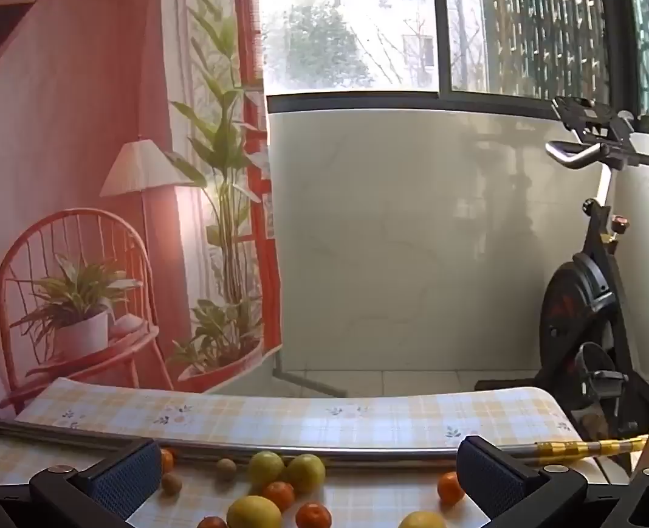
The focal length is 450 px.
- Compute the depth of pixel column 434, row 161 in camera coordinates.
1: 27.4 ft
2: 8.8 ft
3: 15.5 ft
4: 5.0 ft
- 4
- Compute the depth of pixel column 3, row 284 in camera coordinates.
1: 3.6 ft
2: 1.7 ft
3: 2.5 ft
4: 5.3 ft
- 3
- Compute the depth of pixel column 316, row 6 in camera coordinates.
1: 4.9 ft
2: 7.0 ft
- 1
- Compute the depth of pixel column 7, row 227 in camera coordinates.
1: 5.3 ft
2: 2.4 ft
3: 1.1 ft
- 2
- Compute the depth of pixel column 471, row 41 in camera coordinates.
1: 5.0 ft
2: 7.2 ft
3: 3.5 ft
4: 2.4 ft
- 1
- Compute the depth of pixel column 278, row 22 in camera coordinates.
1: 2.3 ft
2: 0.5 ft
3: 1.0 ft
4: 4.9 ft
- 4
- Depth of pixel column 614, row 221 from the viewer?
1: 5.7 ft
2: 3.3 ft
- 2
